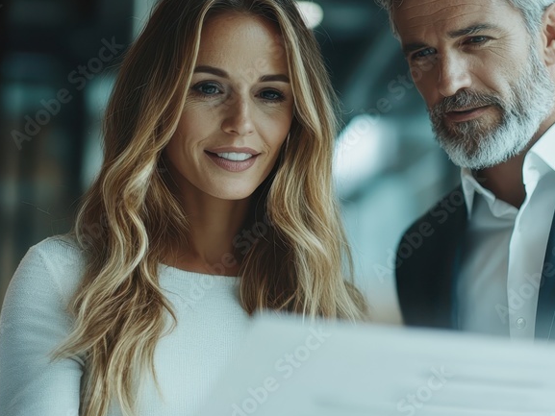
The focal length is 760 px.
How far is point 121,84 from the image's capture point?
154 centimetres

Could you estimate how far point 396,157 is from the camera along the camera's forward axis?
3320 millimetres

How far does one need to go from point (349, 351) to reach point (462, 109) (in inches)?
40.7

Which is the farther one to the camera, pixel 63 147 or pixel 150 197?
pixel 63 147

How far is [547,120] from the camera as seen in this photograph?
1571 millimetres

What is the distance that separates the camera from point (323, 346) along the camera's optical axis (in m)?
0.61

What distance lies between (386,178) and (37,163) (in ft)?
4.70

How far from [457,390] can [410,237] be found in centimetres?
118

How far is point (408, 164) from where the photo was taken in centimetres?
329

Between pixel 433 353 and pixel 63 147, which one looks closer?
pixel 433 353

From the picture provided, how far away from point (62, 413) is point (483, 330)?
2.89 ft

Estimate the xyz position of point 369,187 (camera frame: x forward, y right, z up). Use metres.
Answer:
(3.25, 0.40, 0.09)

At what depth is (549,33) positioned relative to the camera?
1598 millimetres

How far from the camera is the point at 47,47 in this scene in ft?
9.06

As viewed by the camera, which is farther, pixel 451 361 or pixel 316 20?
pixel 316 20

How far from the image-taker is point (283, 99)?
149 centimetres

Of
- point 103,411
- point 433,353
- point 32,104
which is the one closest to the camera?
point 433,353

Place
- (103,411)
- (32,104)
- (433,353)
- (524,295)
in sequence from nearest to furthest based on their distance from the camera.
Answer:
(433,353) → (103,411) → (524,295) → (32,104)

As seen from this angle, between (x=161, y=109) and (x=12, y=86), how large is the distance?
1.47 m

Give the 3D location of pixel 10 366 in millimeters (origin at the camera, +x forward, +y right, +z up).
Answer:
(1236, -426, -253)

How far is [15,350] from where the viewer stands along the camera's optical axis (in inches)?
48.9

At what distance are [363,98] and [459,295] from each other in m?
1.70

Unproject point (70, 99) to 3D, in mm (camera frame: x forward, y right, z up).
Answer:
(2858, -767, 404)
